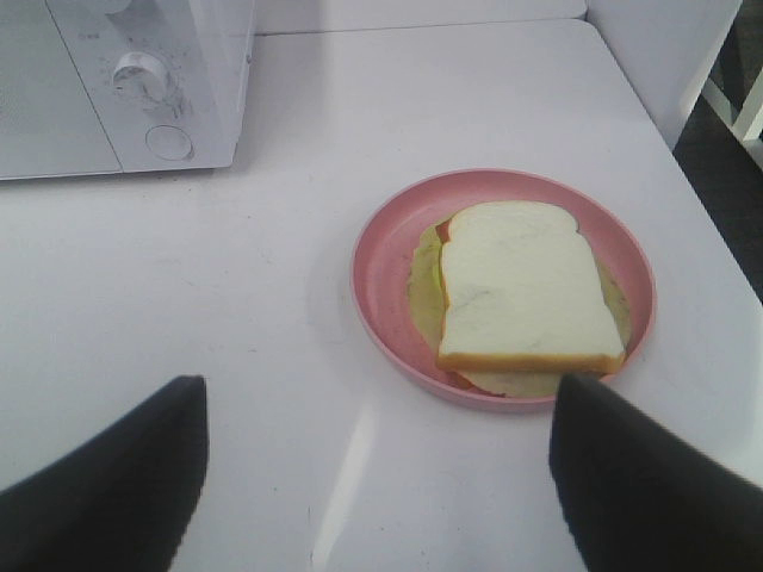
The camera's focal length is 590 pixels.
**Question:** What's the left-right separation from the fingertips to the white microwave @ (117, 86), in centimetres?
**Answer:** left 18.1 centimetres

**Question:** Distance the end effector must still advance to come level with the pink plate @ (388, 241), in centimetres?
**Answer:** roughly 33.5 centimetres

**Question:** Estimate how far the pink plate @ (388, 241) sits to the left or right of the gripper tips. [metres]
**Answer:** right 0.012 metres

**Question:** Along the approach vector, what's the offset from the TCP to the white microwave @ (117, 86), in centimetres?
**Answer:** roughly 34.7 centimetres

